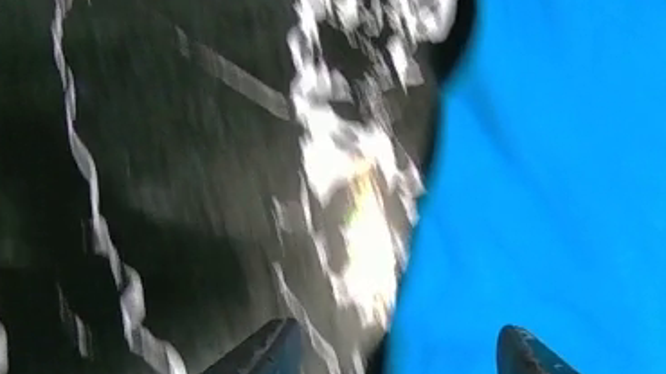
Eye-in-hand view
How far must I translate sideways so my jaws align with the blue cloth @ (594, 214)? I need it in centimetres. Answer in JSON. Use signs: + is right.
=> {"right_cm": 6.5}
If the end effector travels 20 cm straight along where it's pointed, does it stop short of the blue cloth? Answer in JSON.
=> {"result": false}
